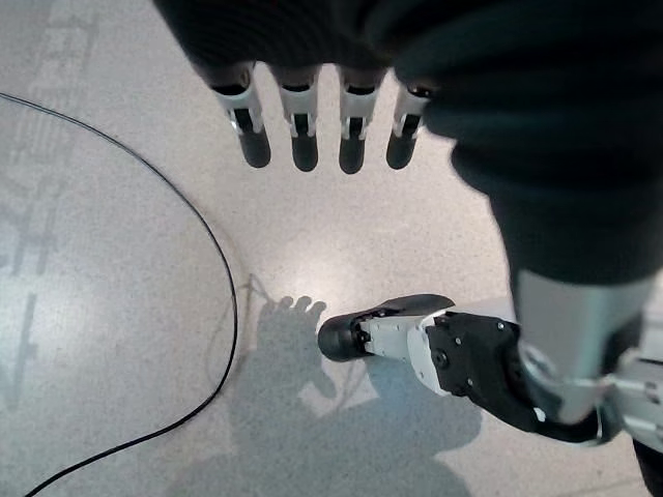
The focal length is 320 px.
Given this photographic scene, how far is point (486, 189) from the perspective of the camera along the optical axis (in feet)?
0.21

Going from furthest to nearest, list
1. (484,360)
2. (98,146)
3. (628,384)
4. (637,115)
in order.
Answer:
(98,146) > (484,360) > (628,384) > (637,115)

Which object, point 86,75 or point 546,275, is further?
point 86,75

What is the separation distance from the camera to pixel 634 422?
9.4 cm

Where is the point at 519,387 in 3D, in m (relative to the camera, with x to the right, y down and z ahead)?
(0.070, 0.047, 0.126)

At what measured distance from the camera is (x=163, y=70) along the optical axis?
432 millimetres

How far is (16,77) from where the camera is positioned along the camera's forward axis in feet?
1.37

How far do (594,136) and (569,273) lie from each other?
1.10 inches

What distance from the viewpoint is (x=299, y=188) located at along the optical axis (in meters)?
0.41

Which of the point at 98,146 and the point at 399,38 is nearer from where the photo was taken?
the point at 399,38

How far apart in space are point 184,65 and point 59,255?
0.944 feet

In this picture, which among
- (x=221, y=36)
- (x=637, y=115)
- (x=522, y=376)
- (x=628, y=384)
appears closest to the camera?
(x=637, y=115)

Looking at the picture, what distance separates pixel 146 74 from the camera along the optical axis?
43.1cm

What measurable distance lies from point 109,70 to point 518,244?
0.56 m

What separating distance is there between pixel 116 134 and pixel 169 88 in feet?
0.30

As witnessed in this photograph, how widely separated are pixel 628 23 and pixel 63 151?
0.53m

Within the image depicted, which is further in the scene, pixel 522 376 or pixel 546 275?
pixel 522 376

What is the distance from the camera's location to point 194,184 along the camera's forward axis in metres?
0.40

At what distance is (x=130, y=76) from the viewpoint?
1.407 feet

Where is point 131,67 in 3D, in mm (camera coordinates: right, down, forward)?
(-278, -267, 432)

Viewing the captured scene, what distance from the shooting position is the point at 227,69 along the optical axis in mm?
74

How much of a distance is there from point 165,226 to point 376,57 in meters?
0.39

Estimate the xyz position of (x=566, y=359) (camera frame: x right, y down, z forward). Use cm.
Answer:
(5.9, 2.4, 8.5)
